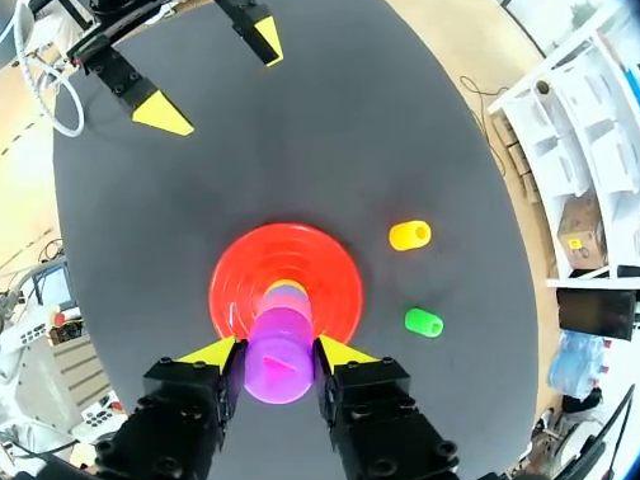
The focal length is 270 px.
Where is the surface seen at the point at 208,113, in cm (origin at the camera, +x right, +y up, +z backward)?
(-14.0, 16.6, -30.0)

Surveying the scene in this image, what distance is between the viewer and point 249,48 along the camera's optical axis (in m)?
0.314

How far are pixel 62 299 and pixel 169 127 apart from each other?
869mm

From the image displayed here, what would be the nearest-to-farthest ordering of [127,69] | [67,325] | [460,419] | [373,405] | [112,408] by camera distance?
[373,405] → [127,69] → [460,419] → [112,408] → [67,325]

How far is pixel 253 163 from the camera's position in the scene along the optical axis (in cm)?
30.3

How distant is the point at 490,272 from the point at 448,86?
0.297 metres

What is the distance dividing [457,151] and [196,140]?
361 mm

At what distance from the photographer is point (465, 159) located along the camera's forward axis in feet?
1.128

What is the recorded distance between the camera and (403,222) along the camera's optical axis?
12.65 inches

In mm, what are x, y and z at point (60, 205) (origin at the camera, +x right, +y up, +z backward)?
(-384, 56, -258)

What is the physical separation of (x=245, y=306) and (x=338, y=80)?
1.036ft

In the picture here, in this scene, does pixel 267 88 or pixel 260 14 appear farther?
pixel 267 88

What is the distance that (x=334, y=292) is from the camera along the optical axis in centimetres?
28.0

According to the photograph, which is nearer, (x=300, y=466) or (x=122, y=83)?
(x=122, y=83)

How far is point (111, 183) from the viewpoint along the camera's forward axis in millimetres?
274

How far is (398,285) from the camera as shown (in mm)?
315

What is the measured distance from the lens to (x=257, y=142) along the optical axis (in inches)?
12.02

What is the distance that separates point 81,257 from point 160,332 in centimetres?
16.1

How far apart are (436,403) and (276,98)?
475mm

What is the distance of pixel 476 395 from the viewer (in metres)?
0.319

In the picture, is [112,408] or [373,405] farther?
[112,408]

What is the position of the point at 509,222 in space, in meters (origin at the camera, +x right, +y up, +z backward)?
(0.303, 0.028, -0.347)

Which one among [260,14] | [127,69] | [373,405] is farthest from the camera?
[260,14]
